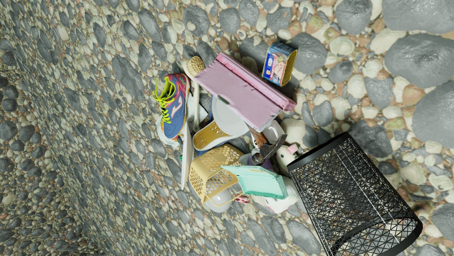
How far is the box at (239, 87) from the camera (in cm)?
82.4
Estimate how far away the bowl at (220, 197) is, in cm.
125.4
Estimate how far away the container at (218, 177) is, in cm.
104.8
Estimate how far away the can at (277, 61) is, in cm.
79.6
